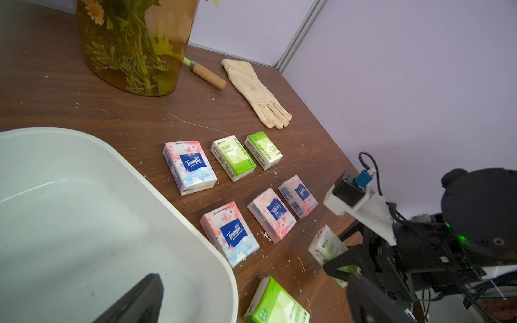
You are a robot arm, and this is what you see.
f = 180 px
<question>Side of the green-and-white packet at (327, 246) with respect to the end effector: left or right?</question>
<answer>right</answer>
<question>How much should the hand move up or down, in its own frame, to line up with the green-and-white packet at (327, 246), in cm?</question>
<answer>down by 13.1</answer>
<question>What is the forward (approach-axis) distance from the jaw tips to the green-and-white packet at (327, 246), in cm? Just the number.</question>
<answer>14.3</answer>
